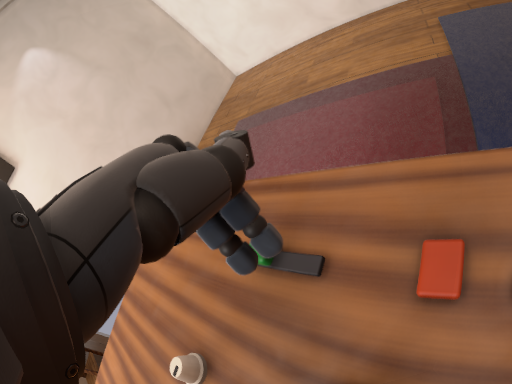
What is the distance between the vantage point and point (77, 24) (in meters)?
1.918

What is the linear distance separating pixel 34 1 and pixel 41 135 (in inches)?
61.88

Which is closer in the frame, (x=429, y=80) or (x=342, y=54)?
(x=429, y=80)

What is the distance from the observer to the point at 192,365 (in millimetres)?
249

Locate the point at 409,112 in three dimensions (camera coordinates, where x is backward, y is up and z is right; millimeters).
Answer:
(-1156, 412, 795)

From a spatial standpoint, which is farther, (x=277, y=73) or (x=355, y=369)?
(x=277, y=73)

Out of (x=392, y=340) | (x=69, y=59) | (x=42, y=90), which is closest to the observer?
(x=392, y=340)

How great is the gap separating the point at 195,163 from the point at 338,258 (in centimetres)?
18.8

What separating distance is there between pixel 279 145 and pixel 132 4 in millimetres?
2599

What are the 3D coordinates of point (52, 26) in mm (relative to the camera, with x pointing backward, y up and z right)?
(-1724, 1694, -2083)

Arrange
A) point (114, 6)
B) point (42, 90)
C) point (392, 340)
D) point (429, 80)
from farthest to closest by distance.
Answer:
point (114, 6), point (42, 90), point (429, 80), point (392, 340)

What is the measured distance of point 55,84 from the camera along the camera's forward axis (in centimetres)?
183.5

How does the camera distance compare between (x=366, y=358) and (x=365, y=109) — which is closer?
(x=366, y=358)

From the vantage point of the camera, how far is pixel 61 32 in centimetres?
180.7

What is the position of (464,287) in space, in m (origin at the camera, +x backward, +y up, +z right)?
(-0.139, -0.069, 0.151)

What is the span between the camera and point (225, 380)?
23.1cm

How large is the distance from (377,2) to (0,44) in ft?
12.002

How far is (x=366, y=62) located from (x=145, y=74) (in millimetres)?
2233

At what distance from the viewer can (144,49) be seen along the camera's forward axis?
2.495 metres

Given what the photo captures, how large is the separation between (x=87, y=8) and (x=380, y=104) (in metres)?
3.056

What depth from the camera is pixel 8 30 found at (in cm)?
138.2

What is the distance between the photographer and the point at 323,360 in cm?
18.4

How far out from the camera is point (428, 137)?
101.5 cm
